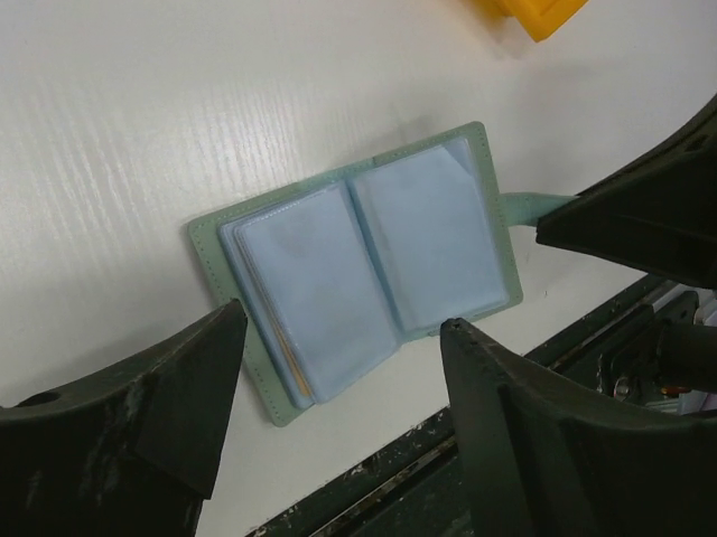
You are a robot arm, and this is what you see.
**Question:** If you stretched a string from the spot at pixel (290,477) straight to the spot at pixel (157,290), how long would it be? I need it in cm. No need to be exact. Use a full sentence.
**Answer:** The distance separating the spot at pixel (290,477) and the spot at pixel (157,290) is roughly 11 cm.

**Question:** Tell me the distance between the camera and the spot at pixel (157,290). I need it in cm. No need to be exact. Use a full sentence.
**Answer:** The distance between the lens and the spot at pixel (157,290) is 18 cm.

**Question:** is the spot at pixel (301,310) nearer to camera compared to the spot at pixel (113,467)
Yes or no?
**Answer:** no

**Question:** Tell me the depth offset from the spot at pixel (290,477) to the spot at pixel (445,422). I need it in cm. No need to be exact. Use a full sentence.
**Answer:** Depth-wise, the spot at pixel (445,422) exceeds the spot at pixel (290,477) by 7 cm.

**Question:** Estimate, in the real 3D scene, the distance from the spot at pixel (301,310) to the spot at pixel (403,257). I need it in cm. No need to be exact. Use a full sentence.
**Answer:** A straight line from the spot at pixel (301,310) to the spot at pixel (403,257) would be 6 cm long.

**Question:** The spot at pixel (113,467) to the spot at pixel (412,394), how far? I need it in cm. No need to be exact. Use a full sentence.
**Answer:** The spot at pixel (113,467) and the spot at pixel (412,394) sit about 21 cm from each other.

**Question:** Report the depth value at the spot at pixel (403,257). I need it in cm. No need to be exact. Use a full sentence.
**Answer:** The depth of the spot at pixel (403,257) is 23 cm.

